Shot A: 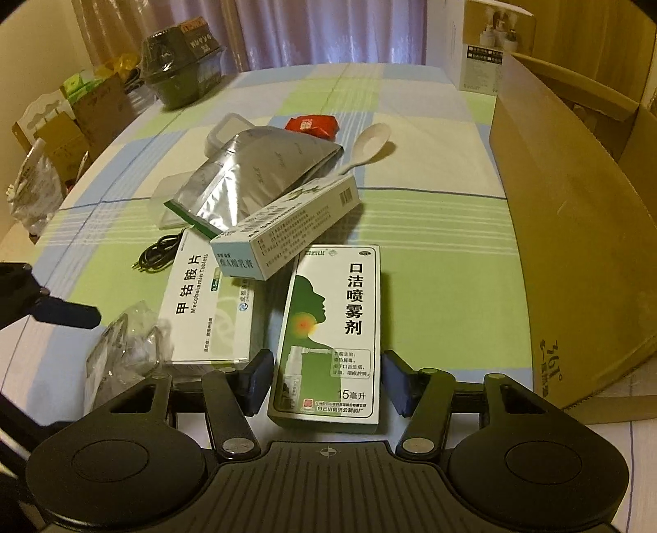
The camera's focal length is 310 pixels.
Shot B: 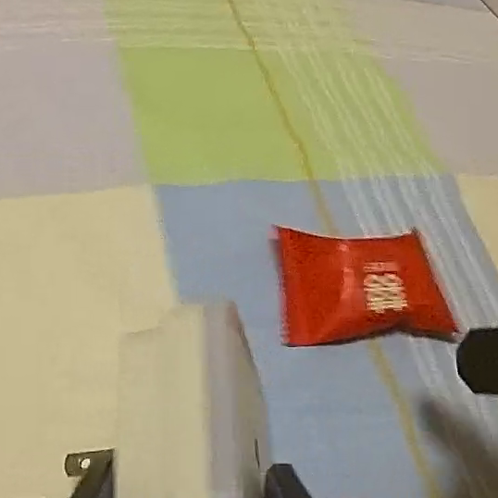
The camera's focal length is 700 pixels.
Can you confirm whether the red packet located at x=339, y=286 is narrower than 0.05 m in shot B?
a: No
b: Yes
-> b
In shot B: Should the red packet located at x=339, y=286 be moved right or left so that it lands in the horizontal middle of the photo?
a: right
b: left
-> b
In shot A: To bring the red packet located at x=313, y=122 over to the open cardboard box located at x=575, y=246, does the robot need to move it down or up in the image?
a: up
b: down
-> b
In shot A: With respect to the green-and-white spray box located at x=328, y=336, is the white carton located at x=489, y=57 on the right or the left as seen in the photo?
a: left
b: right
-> b
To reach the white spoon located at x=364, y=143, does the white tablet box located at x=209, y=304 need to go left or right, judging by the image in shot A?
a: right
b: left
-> a
